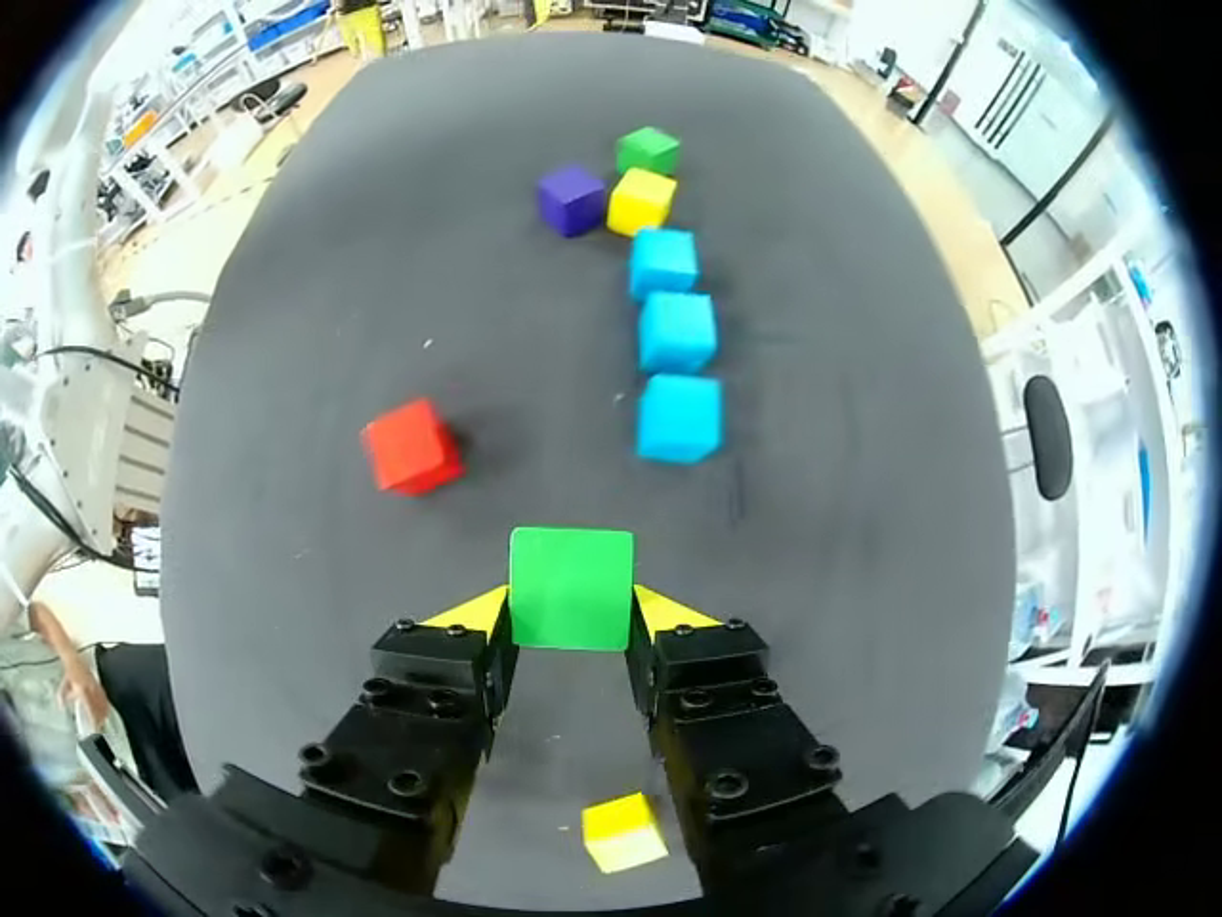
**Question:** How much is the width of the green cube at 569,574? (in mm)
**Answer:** 29 mm

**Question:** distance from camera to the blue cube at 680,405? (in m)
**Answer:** 0.163 m

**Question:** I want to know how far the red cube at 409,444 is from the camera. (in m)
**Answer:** 0.155 m

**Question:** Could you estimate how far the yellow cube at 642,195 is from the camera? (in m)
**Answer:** 0.196 m

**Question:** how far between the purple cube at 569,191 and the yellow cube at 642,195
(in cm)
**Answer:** 4.1 cm

